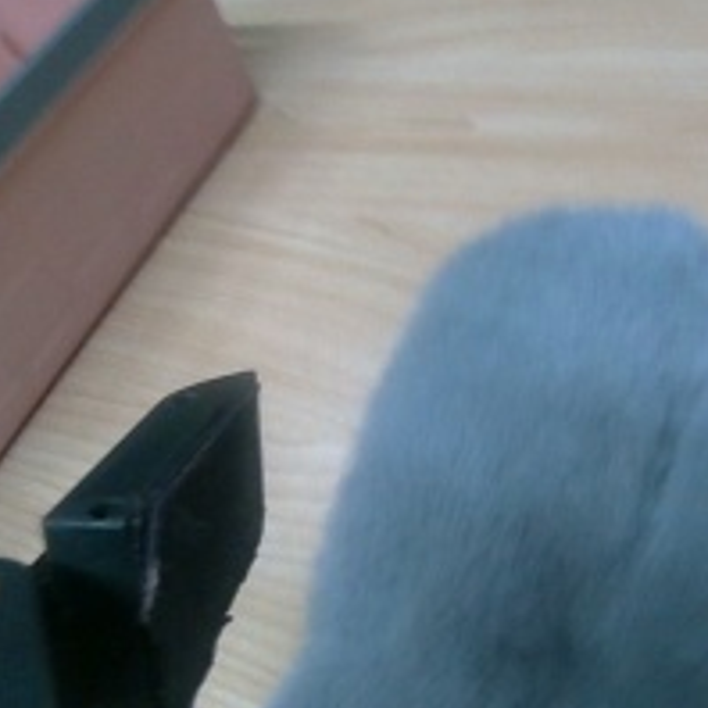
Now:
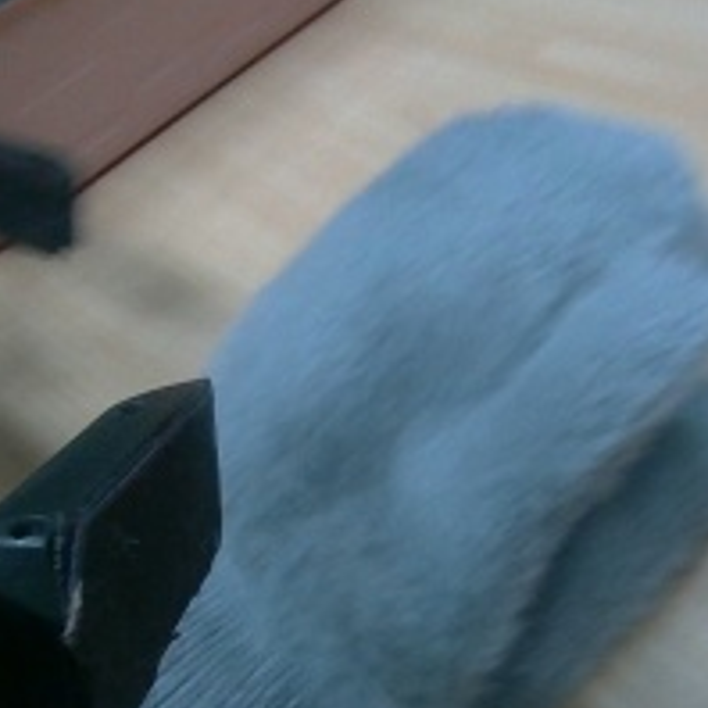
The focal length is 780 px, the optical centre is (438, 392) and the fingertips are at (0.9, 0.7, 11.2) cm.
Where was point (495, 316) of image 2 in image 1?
[614, 460]
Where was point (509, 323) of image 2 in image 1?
[630, 462]
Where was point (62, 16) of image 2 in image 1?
out of view
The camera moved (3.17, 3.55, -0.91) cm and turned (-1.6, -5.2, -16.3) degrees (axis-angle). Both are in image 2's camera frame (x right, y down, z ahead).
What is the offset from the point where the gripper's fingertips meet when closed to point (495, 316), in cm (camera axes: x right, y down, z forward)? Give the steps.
Match in image 1: (614, 460)
Lens distortion: small
With the camera's turn undone = (614, 460) rotated by (1.6, 5.2, 16.3) degrees = (665, 497)
Parallax in y = 497 - 316 = 181 px
Pixels from centre = 497 - 392 = 105 px
Depth = (focal length * move down - pixels from centre * move ahead) / parallax = (780 * 3.55 - 105 * (-0.91)) / 181 = (2769 - (-95.55)) / 181 = 2864.55 / 181 = 15.8 cm
Right of the camera = (x - centre x) * depth / focal length = (495 - 438) * 15.8 / 780 = 1.2 cm
Down from the camera = (y - centre y) * depth / focal length = (316 - 392) * 15.8 / 780 = -1.5 cm
Offset = (right, down, depth) - fingertips = (1.2, -1.5, 15.8) - (0.9, 0.7, 11.2) = (0.3, -2.2, 4.6) cm
Between the fingers? no
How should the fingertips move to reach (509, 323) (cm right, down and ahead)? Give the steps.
Match in image 1: (630, 462)
Lens distortion: small
With the camera's turn undone = (630, 462) rotated by (1.6, 5.2, 16.3) degrees = (680, 504)
Parallax in y = 504 - 323 = 181 px
Pixels from centre = 504 - 392 = 112 px
Depth = (focal length * move down - pixels from centre * move ahead) / parallax = (780 * 3.55 - 112 * (-0.91)) / 181 = (2769 - (-101.92)) / 181 = 2870.92 / 181 = 15.9 cm
Right of the camera = (x - centre x) * depth / focal length = (509 - 438) * 15.9 / 780 = 1.4 cm
Down from the camera = (y - centre y) * depth / focal length = (323 - 392) * 15.9 / 780 = -1.4 cm
Offset = (right, down, depth) - fingertips = (1.4, -1.4, 15.9) - (0.9, 0.7, 11.2) = (0.5, -2.1, 4.7) cm
Between the fingers? no
